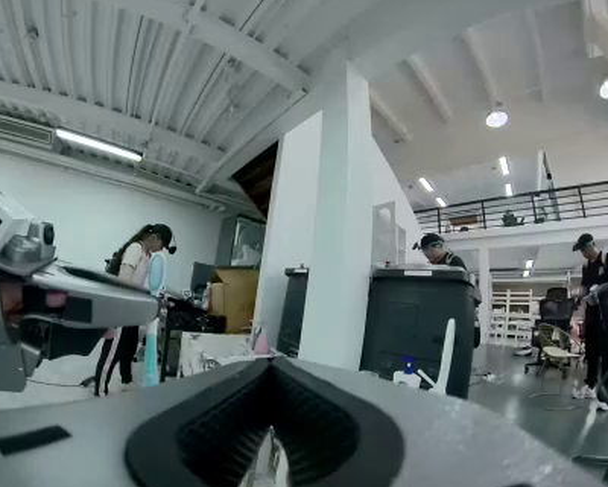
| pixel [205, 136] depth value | 2.69 m. |
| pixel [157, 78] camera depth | 1.69 m. |
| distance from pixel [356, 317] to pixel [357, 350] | 0.18 m. |
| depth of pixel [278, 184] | 2.07 m. |
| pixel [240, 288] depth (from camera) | 2.00 m. |
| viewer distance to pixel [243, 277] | 2.07 m. |
